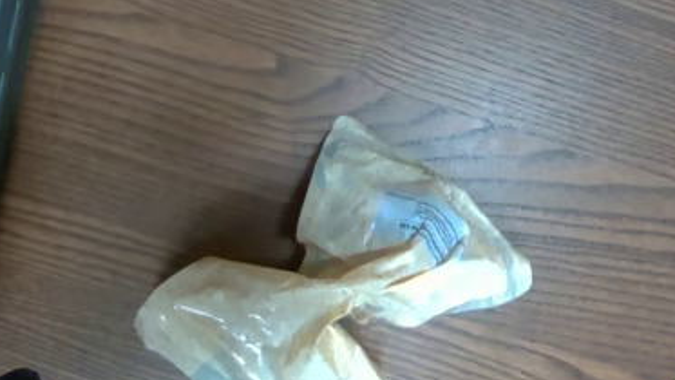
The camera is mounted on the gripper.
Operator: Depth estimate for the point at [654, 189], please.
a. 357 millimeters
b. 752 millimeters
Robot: a
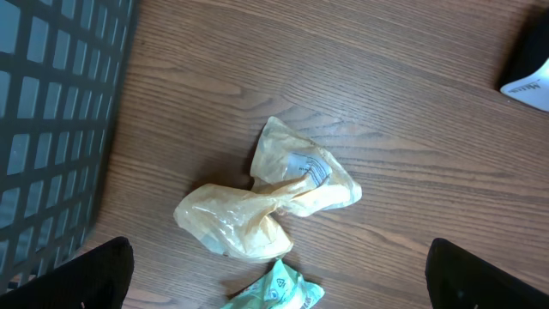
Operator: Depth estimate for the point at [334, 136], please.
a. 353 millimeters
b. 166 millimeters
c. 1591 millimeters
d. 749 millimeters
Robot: a
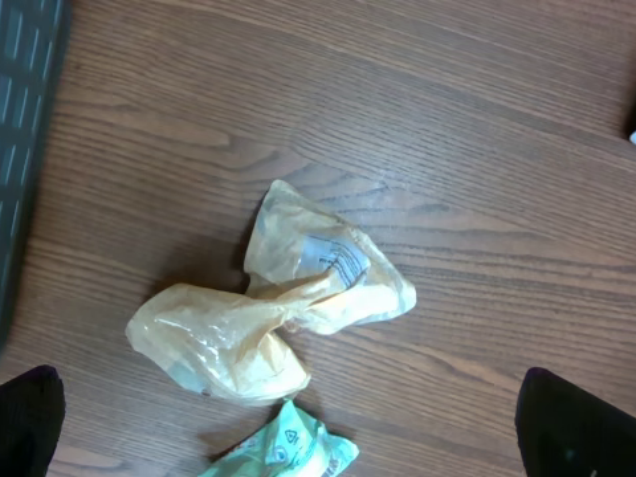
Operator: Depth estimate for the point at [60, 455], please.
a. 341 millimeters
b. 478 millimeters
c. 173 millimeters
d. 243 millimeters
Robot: a
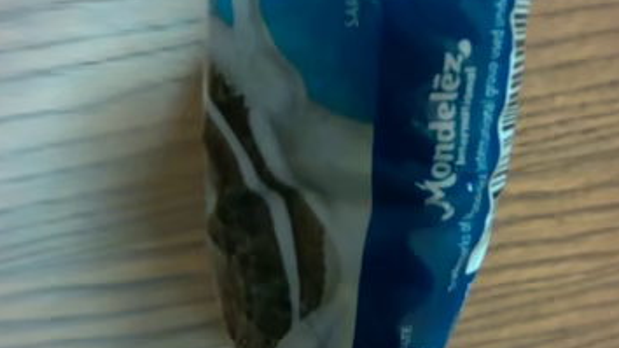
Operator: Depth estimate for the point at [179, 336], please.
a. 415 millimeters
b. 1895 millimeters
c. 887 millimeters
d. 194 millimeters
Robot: d
